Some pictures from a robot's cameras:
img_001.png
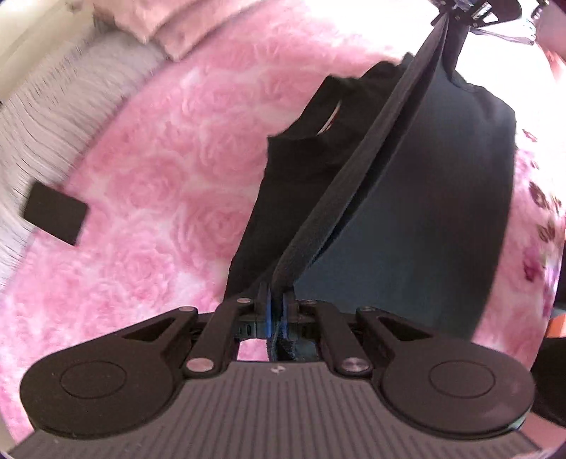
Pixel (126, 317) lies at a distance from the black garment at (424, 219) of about 393 mm.
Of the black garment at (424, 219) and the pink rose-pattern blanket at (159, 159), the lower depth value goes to the black garment.
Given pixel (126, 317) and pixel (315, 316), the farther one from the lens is pixel (126, 317).
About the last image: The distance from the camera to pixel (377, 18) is 489 mm.
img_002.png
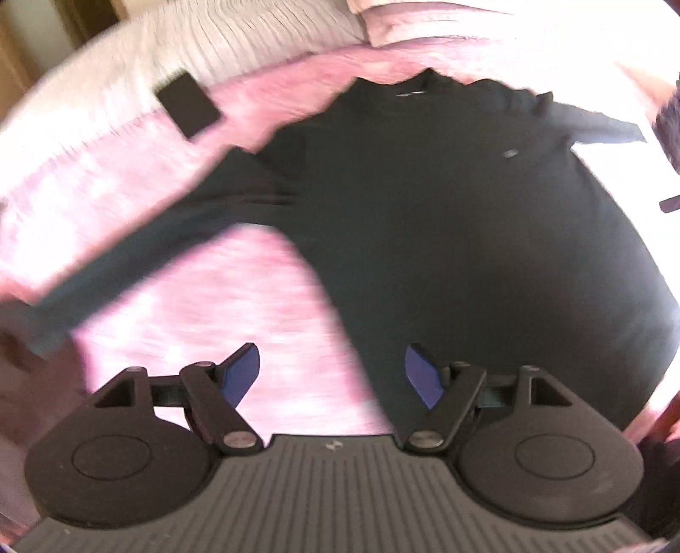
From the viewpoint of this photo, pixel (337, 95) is 455 mm away.
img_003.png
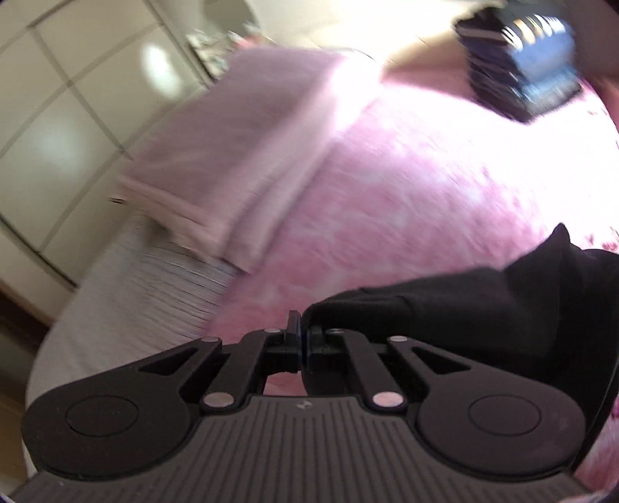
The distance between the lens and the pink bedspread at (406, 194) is 573 mm.
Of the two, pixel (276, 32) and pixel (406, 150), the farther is pixel (276, 32).
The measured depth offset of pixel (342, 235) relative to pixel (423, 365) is 501 mm.
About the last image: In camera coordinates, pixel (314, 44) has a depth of 1344 mm.
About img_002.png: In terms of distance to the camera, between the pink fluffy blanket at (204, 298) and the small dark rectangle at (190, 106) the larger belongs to the small dark rectangle.
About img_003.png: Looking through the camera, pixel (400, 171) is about 616 mm away.
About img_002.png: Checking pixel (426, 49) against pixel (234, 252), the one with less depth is pixel (234, 252).
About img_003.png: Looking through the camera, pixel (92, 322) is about 563 mm away.
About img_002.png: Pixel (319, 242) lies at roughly 330 mm from the camera.
